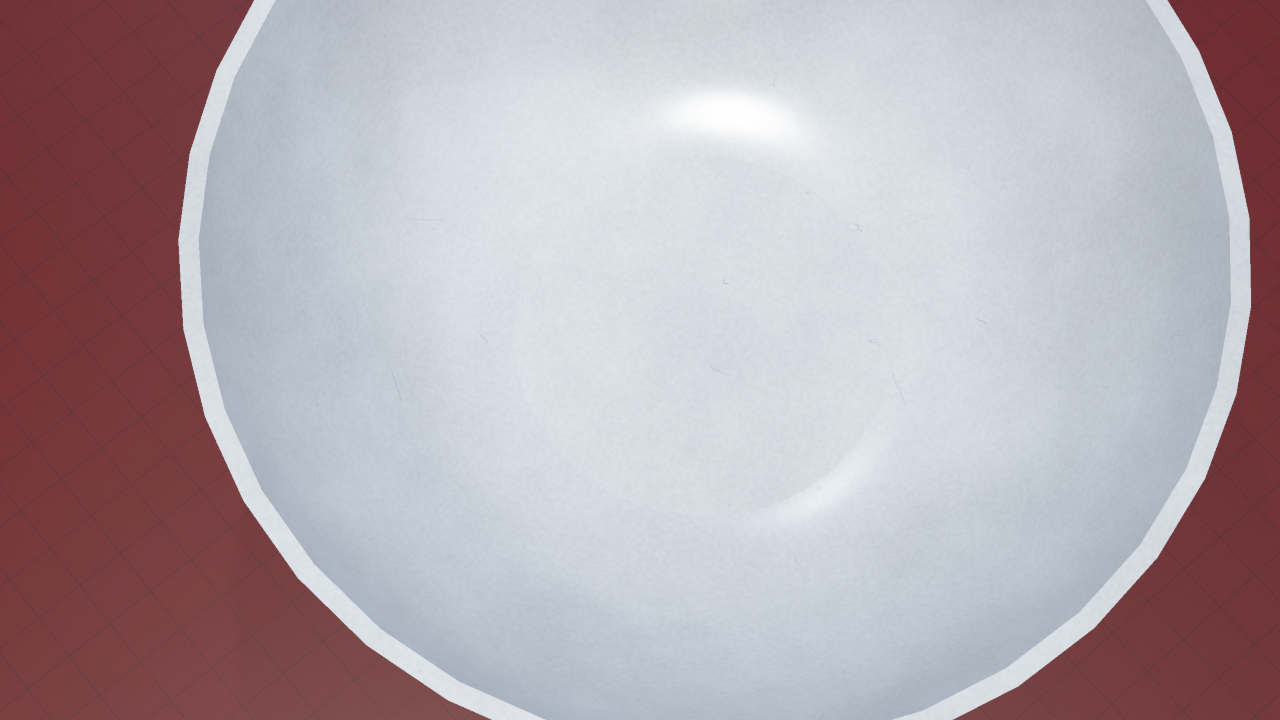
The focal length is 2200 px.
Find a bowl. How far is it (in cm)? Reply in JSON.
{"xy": [716, 336], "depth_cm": 37.7}
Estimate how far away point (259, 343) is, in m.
0.340
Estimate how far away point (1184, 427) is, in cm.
32.6
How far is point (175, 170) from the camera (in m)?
0.389
